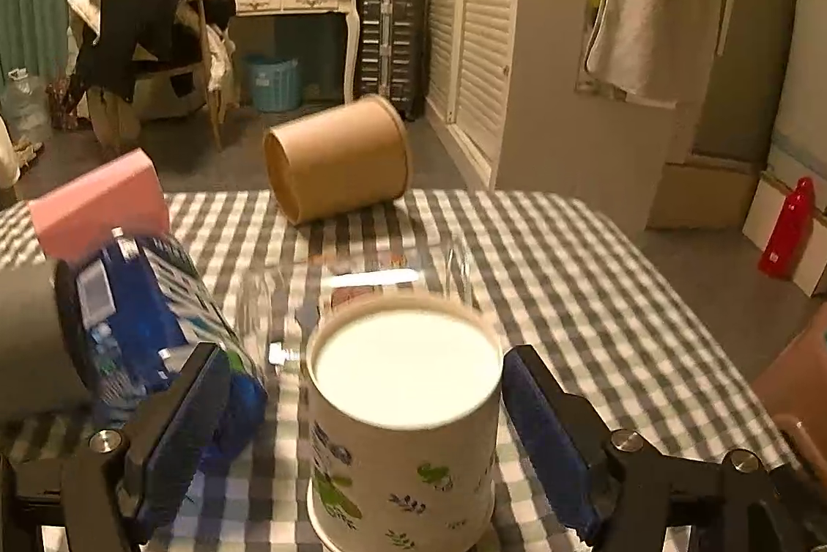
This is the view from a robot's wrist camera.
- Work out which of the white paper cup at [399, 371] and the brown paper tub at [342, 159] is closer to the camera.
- The white paper cup.
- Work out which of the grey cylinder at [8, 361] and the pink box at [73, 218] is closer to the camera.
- The grey cylinder.
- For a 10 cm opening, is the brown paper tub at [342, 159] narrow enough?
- Yes.
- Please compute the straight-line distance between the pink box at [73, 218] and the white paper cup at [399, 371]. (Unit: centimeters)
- 24.9 cm.
